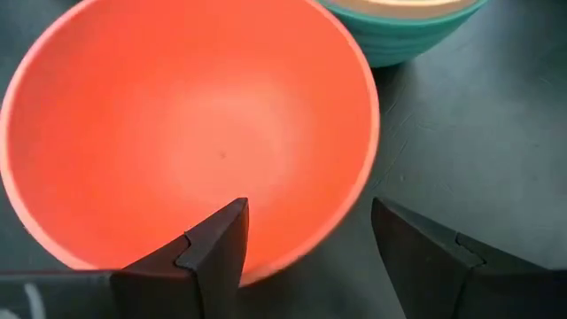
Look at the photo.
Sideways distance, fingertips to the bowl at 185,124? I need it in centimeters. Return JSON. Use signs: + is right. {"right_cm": -7.2}
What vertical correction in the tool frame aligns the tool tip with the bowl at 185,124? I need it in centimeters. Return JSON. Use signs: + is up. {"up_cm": 1.8}
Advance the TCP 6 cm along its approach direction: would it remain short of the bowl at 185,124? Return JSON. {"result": true}
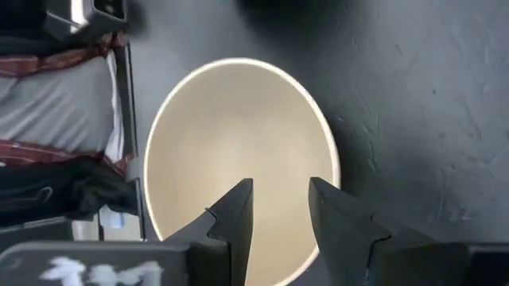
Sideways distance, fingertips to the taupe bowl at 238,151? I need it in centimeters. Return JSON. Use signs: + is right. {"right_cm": -2.6}
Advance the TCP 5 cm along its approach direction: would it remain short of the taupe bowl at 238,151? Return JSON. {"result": true}
